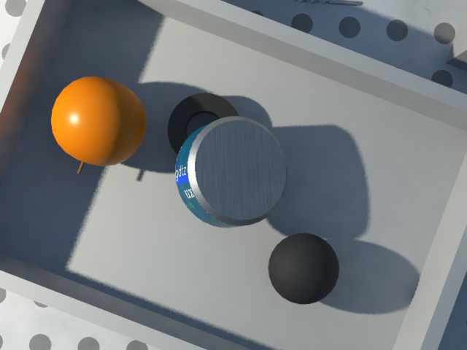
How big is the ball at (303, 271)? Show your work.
True span ≈ 5.5 cm
Edge pixels: (303, 233), (303, 303)
Span in the image = 303 - 233 = 70 px
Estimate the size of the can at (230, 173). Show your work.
True span ≈ 8.8 cm
Edge pixels: (181, 198), (282, 148)
Span in the image = √((282 - 181)² + (198 - 148)²) = 113 px
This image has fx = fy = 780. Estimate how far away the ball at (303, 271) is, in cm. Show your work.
Distance from the camera = focal length × true span / span in the image = 780 × 5.5 / 70 = 61.3 cm
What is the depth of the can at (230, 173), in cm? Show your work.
Distance from the camera = focal length × true span / span in the image = 780 × 8.8 / 113 = 60.7 cm
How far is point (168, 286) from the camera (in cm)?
65.1
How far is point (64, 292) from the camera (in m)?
0.586
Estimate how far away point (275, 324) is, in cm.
65.1
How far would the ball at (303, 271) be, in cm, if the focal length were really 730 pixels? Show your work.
Distance from the camera = focal length × true span / span in the image = 730 × 5.5 / 70 = 57.4 cm
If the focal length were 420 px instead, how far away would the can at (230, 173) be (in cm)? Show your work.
Distance from the camera = focal length × true span / span in the image = 420 × 8.8 / 113 = 32.7 cm
